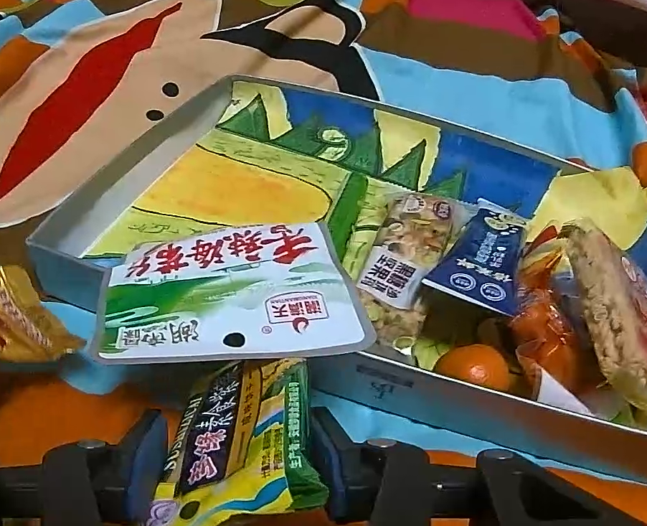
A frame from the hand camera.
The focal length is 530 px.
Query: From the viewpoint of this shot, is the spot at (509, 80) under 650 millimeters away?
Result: Yep.
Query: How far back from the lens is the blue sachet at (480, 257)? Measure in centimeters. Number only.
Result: 26.8
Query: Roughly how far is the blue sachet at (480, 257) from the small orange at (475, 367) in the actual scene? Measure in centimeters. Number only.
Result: 7.3
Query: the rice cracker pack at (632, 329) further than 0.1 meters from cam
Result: Yep.
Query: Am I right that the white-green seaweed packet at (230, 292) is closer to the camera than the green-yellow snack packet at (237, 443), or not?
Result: Nope.
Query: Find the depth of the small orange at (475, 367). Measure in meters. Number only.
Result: 0.213
